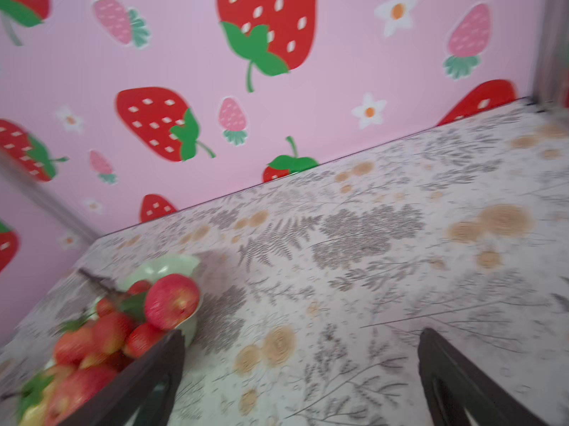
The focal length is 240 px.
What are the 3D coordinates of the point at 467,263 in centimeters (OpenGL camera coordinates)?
(18.9, -4.9, -23.4)

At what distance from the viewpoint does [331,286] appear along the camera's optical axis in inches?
11.50

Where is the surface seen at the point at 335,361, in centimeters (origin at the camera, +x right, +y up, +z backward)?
(5.1, -13.5, -23.3)

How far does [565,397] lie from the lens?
0.490 ft

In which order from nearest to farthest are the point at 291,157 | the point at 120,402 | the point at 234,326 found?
1. the point at 120,402
2. the point at 234,326
3. the point at 291,157

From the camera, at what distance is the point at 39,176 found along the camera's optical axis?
73.3 centimetres

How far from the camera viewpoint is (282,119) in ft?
1.644

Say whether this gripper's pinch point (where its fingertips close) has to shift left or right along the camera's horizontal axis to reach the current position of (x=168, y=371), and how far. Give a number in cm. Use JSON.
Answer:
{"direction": "left", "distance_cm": 4.6}

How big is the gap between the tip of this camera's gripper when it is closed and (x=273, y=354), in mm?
200

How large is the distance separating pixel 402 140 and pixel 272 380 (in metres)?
0.417

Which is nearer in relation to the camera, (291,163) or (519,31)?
(519,31)

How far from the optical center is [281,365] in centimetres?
25.6

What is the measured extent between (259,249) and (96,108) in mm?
500

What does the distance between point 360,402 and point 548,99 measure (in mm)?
518

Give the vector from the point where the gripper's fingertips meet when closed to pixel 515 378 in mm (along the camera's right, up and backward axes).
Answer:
(163, -66, -70)

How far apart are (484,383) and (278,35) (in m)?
0.485

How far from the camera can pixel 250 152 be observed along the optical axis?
1.849ft

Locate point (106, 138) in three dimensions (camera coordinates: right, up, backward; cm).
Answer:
(-43.3, 17.2, -61.4)

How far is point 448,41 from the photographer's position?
363 millimetres

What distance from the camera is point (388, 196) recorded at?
35.0 cm

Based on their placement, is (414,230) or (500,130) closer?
(414,230)

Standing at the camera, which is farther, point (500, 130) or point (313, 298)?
point (500, 130)

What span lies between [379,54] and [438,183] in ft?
0.769

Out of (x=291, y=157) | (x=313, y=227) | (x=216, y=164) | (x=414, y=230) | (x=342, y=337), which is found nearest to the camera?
(x=342, y=337)

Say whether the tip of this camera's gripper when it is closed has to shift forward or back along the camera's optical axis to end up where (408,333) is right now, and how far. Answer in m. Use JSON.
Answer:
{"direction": "forward", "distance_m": 0.123}

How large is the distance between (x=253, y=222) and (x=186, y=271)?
0.149 metres

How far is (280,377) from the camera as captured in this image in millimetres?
249
